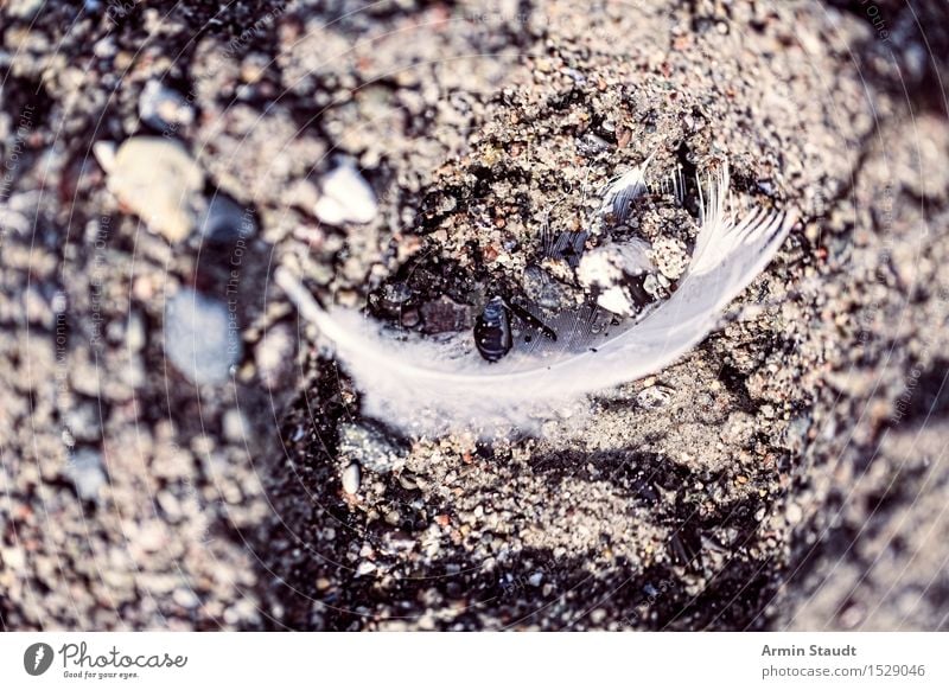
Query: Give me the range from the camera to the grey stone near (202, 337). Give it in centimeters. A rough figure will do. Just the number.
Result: 11
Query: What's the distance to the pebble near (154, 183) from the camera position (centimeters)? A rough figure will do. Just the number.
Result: 10
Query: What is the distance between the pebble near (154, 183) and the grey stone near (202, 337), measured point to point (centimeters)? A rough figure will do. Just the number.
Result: 2
